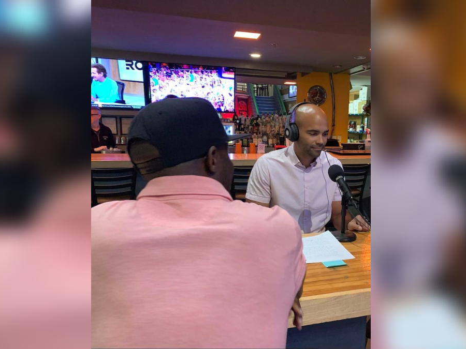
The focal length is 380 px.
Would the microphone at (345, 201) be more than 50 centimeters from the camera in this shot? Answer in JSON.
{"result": true}
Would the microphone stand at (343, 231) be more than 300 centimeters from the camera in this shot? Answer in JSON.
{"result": false}
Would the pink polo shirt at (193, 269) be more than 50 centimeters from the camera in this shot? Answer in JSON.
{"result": true}
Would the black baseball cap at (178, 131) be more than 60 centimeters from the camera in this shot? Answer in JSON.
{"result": true}
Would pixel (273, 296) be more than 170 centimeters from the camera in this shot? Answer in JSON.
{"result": false}
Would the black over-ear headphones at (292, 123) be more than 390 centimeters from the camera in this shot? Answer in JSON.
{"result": false}
